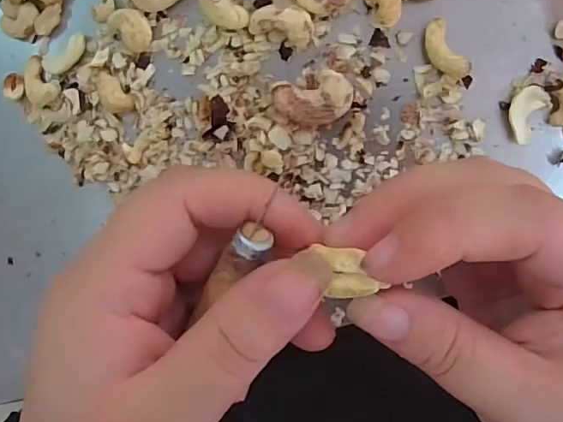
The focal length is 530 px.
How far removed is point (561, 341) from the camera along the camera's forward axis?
124 millimetres

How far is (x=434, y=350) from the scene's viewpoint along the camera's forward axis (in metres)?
0.129

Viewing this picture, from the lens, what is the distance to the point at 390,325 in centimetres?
13.0

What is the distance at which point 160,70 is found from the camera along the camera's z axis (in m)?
0.215

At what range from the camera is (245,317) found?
0.122m

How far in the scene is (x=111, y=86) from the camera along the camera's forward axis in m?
0.213
